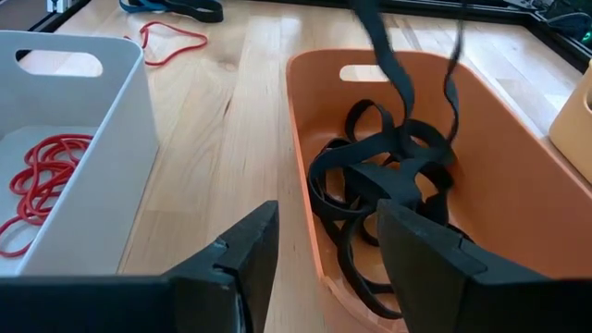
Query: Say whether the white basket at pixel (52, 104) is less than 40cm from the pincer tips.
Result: Yes.
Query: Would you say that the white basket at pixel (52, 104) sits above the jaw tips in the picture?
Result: Yes.
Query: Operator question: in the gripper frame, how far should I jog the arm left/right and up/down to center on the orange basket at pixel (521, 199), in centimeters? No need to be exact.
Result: Go 13cm right and 3cm down.
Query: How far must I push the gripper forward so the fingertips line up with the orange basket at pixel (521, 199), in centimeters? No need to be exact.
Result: 7cm or so.
